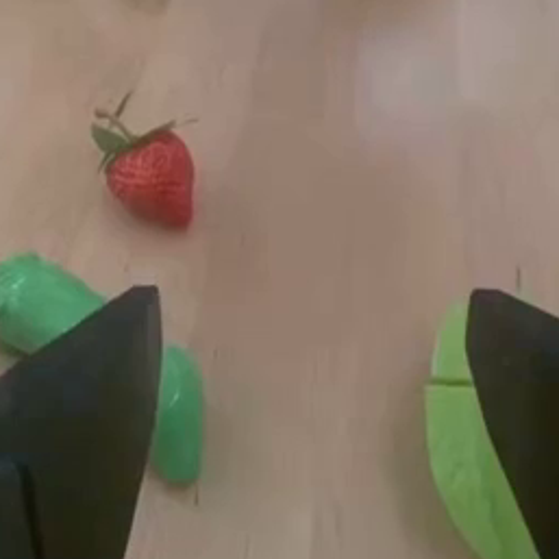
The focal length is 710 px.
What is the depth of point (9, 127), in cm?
28.9
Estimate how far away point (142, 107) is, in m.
0.30
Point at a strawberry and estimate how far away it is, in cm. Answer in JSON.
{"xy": [146, 162], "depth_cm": 24.7}
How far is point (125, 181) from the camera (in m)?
0.25
